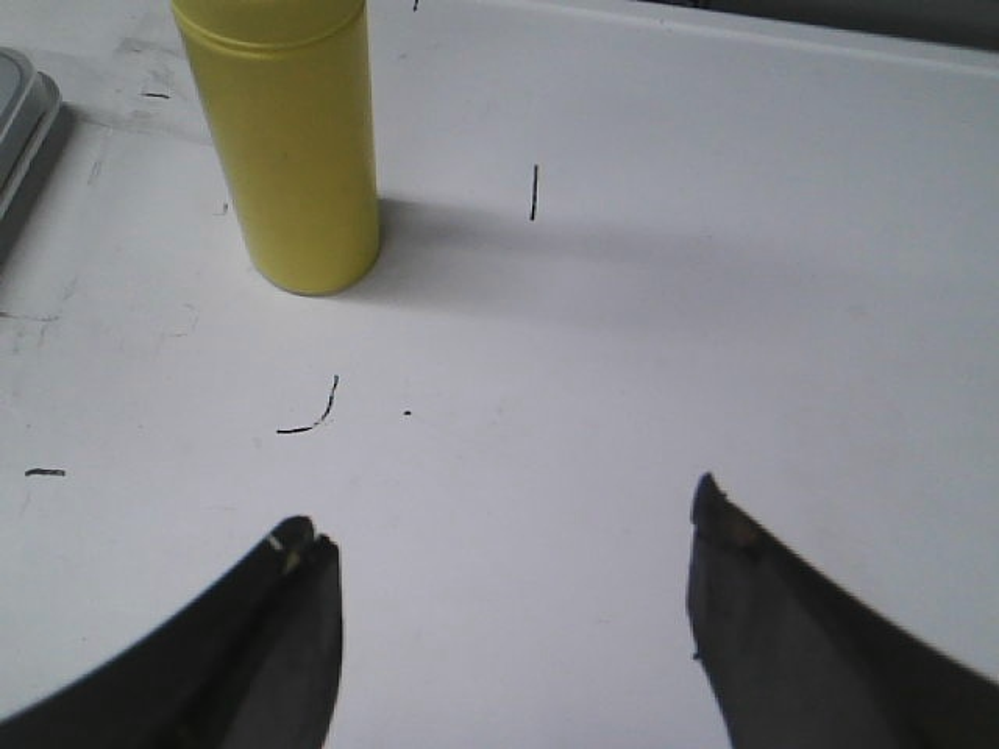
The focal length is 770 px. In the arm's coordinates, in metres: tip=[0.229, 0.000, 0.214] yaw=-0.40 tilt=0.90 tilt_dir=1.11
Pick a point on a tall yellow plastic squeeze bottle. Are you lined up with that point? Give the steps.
Tall yellow plastic squeeze bottle: at (278, 66)
Where the gripper would land if it went straight down: (472, 714)
Offset right in the picture: about -0.068 m
Offset up in the picture: about 0.176 m
Picture right, in the arm's axes = (cos(yaw), sin(yaw)) = (cos(-0.40), sin(-0.40)) = (0.921, -0.389)
Picture up, in the arm's axes = (-sin(yaw), cos(yaw)) = (0.389, 0.921)
Move = offset right * picture right + offset up * picture up = -0.068 * (0.921, -0.389) + 0.176 * (0.389, 0.921) = (0.006, 0.189) m
New position = tip + move = (0.229, 0.000) + (0.006, 0.189) = (0.235, 0.189) m
Length of the move = sqrt(0.006^2 + 0.189^2) = 0.189 m
Lined up (within 0.02 m)? 0.189 >= 0.02, so no
